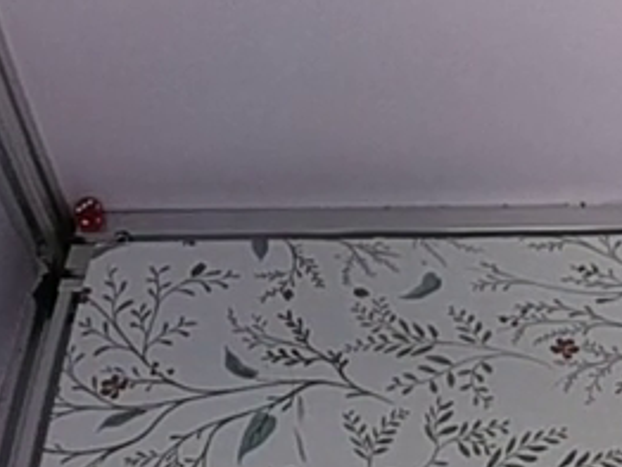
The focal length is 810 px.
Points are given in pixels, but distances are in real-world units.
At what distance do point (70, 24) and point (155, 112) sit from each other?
80 mm

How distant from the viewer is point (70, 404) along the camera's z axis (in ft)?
1.464

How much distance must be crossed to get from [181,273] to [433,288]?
0.513 ft

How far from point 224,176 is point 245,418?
17.4cm

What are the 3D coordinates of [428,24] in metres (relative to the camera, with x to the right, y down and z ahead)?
(0.064, -0.117, 0.439)

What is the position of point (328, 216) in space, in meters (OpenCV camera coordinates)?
(0.012, -0.011, 0.526)

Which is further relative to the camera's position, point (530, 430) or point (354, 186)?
point (354, 186)

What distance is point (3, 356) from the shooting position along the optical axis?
51.2 centimetres

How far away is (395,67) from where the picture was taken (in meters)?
0.463

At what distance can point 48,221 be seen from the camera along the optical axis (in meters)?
0.550

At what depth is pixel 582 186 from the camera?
519 mm

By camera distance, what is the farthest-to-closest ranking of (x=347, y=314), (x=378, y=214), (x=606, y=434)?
(x=378, y=214) → (x=347, y=314) → (x=606, y=434)

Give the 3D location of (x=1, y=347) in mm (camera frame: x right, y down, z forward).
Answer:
(-208, 74, 513)

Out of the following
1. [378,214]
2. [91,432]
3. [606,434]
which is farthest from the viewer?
[378,214]

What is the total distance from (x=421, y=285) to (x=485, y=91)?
4.84 inches

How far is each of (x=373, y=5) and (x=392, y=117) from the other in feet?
0.264

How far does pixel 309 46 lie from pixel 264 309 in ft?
0.513

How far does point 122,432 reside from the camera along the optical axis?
43.3 centimetres

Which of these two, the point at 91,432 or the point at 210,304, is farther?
the point at 210,304

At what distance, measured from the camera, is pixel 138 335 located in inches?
18.74

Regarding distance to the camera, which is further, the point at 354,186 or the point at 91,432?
the point at 354,186

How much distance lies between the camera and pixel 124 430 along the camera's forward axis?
0.434 m

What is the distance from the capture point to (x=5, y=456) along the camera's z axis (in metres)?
0.471
